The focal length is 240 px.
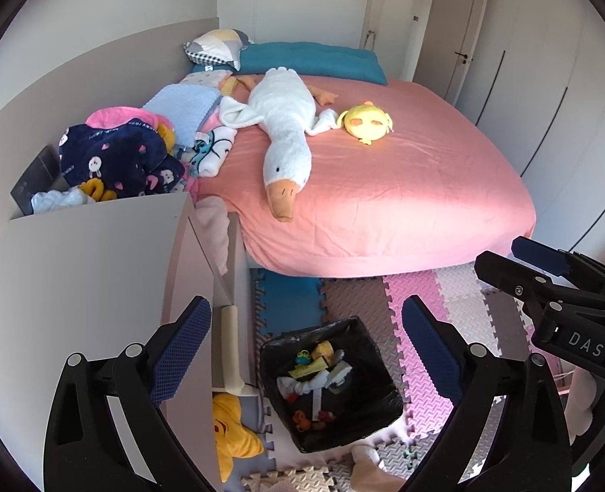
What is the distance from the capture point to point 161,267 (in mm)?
201

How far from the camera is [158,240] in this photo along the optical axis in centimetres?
21.7

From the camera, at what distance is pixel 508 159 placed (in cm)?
141.2

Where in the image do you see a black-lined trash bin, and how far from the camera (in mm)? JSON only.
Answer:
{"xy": [381, 404], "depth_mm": 573}

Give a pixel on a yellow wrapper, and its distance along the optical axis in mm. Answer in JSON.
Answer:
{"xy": [311, 367], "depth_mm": 757}

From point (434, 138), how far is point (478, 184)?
32.6cm

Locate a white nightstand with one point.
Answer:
(90, 271)

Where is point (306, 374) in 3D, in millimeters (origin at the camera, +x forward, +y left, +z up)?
(755, -10, -440)

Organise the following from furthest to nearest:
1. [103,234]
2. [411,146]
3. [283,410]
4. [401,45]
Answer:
1. [401,45]
2. [411,146]
3. [283,410]
4. [103,234]

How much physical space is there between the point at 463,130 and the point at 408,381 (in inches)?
53.39

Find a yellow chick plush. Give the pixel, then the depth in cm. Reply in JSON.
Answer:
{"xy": [366, 123], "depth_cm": 82.0}

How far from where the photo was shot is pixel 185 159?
24.72 inches

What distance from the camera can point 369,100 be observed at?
1.161 metres

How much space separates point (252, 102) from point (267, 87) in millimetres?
88

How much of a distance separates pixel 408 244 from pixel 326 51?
1465mm

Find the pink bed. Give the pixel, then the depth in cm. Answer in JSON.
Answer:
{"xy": [385, 191], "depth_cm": 72.1}

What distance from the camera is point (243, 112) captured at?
0.777m

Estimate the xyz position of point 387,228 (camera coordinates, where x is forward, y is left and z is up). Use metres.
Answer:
(0.774, -0.281, 0.056)

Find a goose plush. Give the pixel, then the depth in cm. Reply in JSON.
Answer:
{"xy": [284, 124], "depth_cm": 71.7}

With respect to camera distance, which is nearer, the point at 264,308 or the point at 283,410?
the point at 283,410

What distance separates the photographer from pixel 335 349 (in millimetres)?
810

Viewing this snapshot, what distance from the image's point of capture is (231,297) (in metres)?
0.523

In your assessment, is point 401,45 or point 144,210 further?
point 401,45
